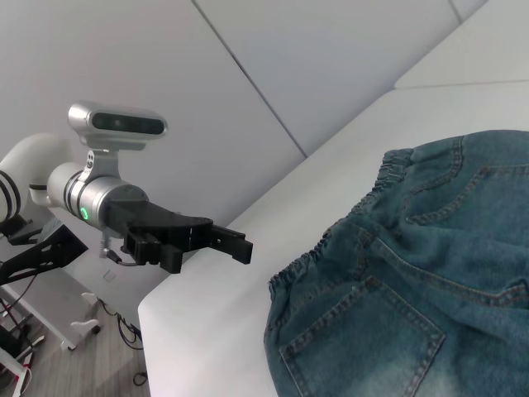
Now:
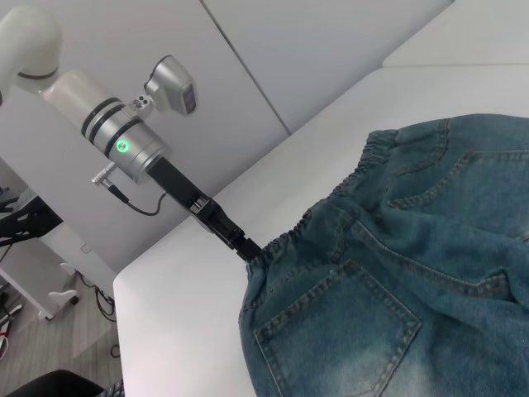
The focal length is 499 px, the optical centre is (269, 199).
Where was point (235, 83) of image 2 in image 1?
[251, 110]
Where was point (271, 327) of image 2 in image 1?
[296, 345]
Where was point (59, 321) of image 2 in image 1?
[82, 351]
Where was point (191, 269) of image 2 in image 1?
[214, 291]
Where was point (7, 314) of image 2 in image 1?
[30, 346]
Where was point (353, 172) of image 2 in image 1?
[370, 191]
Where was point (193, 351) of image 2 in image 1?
[220, 371]
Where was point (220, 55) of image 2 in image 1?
[236, 83]
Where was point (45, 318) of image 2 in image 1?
[67, 348]
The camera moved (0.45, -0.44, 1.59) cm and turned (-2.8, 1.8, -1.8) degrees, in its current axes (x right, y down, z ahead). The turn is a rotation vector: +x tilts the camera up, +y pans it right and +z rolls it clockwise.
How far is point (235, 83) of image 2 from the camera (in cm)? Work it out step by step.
In image 1: (251, 110)
Lens distortion: small
Corrected for the turn = (251, 110) rotated by (2.8, -1.8, 1.8) degrees = (238, 84)
Disparity in x = 238 - 235 = 3 px, too small to triangulate
Depth ~ 84.0 cm
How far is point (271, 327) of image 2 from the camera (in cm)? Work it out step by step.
In image 1: (296, 345)
Lens distortion: small
Corrected for the turn = (296, 345) rotated by (2.8, -1.8, 1.8) degrees = (276, 319)
Disparity in y = 319 - 327 = -8 px, too small to triangulate
Depth ~ 46.4 cm
